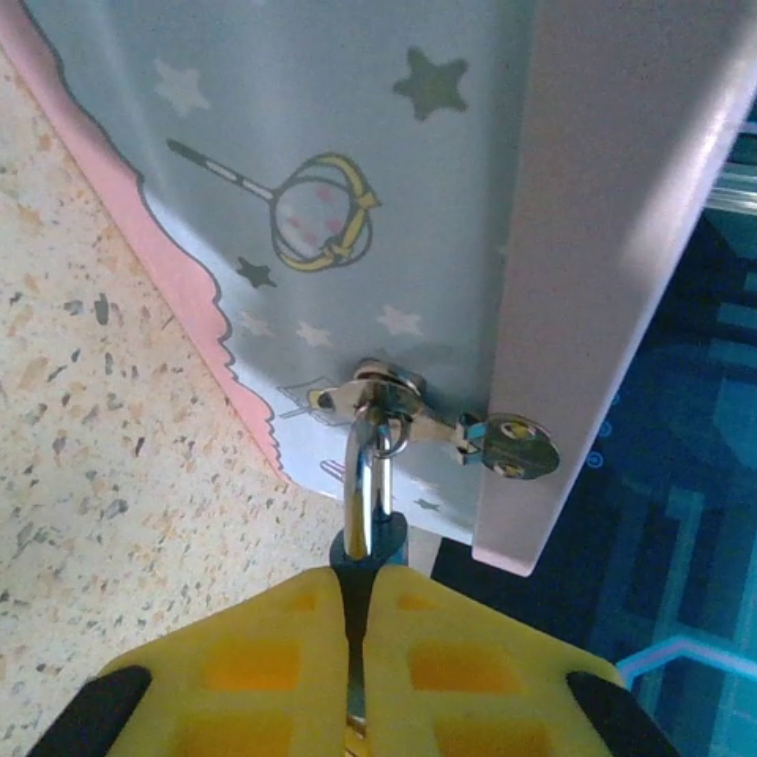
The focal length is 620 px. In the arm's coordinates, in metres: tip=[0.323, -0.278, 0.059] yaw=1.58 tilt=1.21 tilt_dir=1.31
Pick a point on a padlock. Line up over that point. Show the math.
Padlock: at (371, 555)
Where the gripper would land: (97, 505)
Offset right in the image ~ 0.004 m
Offset up in the image ~ 0.009 m, after correcting for the viewing angle (in raw pixels, the point is below the landing spot)
Image right, in the arm's axes = (cos(yaw), sin(yaw)) = (cos(1.58), sin(1.58)) = (-0.009, 1.000)
Image up, in the arm's axes = (-sin(yaw), cos(yaw)) = (-1.000, -0.009)
Move = offset right * image right + offset up * image up = 0.004 * (-0.009, 1.000) + 0.009 * (-1.000, -0.009) = (-0.009, 0.004) m
New position = tip + move = (0.323, -0.278) + (-0.009, 0.004) = (0.314, -0.274) m
Length of the move = sqrt((-0.009)**2 + 0.004**2) = 0.010 m
Lined up before moving (within 0.02 m)? 0.010 < 0.02, so yes
